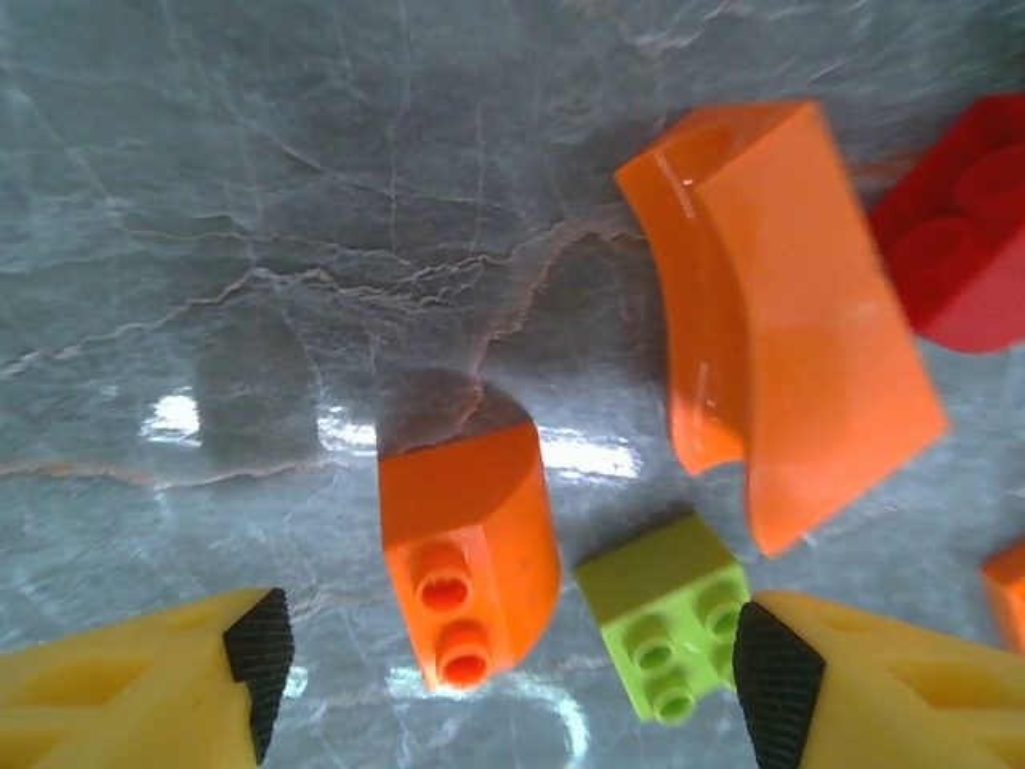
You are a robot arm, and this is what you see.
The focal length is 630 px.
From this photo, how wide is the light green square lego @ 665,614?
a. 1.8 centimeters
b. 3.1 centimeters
b
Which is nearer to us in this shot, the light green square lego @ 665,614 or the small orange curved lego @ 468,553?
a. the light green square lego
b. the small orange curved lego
b
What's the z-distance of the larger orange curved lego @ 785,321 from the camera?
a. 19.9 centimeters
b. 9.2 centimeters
b
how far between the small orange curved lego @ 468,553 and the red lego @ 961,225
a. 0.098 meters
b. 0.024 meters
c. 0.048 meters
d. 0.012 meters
a
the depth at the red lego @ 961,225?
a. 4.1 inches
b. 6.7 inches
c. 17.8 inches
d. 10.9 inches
a
